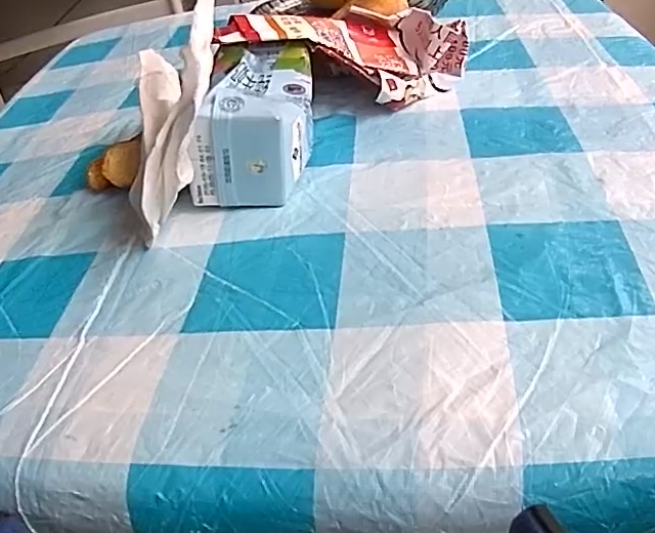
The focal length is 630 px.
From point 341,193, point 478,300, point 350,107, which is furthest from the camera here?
point 350,107

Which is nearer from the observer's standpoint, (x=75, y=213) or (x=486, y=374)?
(x=486, y=374)

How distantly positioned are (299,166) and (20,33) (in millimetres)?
1627

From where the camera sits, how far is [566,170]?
266mm

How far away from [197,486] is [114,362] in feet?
0.210

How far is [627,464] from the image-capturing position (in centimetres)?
15.0

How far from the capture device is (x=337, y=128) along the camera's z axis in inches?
12.89

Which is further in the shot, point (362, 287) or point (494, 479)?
point (362, 287)

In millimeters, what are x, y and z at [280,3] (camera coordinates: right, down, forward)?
(-35, -221, 495)

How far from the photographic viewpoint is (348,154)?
11.92 inches

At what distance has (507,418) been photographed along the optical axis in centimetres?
16.6

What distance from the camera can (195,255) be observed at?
0.253 metres

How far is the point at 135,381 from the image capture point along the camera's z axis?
197 millimetres

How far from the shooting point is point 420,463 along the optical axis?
159mm

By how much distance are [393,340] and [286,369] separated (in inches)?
1.39

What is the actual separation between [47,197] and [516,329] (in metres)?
0.252

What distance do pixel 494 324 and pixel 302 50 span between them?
0.196 metres

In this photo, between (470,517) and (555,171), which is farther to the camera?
(555,171)

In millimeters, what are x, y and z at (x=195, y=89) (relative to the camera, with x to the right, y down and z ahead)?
(-52, -73, 247)

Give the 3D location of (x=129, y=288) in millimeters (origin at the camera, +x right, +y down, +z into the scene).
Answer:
(-78, 8, 241)

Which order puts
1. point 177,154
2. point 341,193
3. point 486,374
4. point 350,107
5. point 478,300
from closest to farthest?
point 486,374 < point 478,300 < point 177,154 < point 341,193 < point 350,107

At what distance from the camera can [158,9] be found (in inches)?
52.95

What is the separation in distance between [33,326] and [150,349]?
5.9cm
